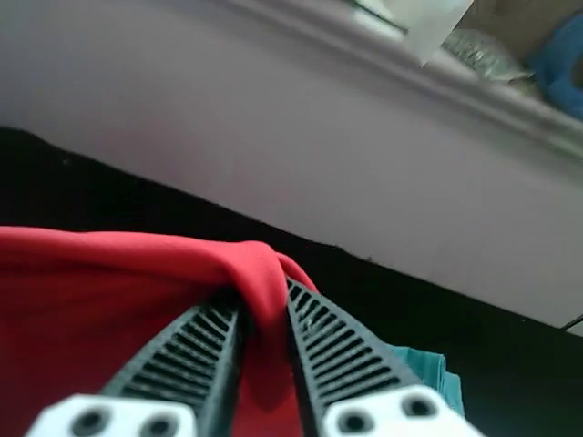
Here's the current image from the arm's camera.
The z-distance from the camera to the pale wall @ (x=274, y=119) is 18.4 inches.
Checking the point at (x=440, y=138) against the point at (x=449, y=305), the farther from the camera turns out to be the point at (x=449, y=305).
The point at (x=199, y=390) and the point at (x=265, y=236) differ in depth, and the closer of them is the point at (x=199, y=390).
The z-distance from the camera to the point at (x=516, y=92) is 15.8 inches.
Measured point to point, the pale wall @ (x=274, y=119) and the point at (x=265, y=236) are 6.4 inches apart.
